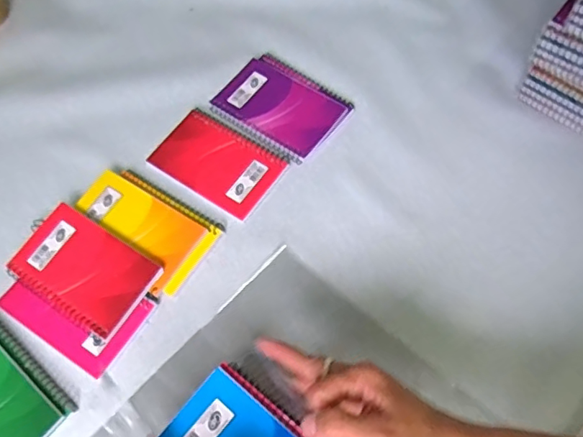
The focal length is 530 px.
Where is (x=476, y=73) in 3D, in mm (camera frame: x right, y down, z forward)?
(207, -162, 598)

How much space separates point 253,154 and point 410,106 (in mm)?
181

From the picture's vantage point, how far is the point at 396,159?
55.5cm

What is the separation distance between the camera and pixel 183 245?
513 millimetres

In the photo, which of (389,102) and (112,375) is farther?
(389,102)

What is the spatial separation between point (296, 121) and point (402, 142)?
0.380ft

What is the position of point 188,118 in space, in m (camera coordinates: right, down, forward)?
(-0.113, -0.110, 0.584)

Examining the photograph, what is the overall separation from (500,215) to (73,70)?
0.50 metres

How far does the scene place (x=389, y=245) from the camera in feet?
1.68

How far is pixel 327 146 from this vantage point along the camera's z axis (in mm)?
568

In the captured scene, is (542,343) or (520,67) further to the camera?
(520,67)

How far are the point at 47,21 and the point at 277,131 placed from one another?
13.60 inches

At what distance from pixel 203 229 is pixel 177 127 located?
13.0 centimetres

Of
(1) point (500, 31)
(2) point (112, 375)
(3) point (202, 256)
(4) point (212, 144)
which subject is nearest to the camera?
(2) point (112, 375)

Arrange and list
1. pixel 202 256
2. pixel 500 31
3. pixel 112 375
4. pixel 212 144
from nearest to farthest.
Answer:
pixel 112 375, pixel 202 256, pixel 212 144, pixel 500 31

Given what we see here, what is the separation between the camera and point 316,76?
614 millimetres

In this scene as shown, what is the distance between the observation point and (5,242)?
0.53m

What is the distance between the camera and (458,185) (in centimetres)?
53.7

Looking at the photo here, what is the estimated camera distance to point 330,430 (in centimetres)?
33.0

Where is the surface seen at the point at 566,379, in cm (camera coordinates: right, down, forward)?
(23.2, 13.6, 45.2)

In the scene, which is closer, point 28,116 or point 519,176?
point 519,176

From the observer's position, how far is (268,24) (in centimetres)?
65.2

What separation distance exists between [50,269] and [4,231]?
0.08 metres
